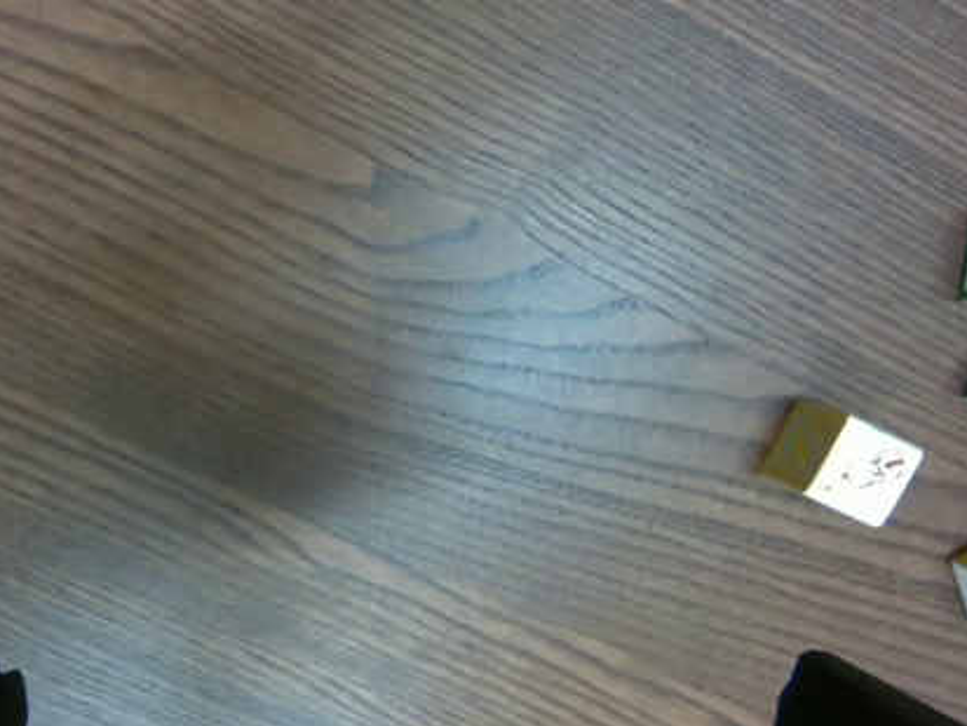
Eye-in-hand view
To grasp the animal cube at (836, 459), the gripper must open about twenty-nine millimetres.
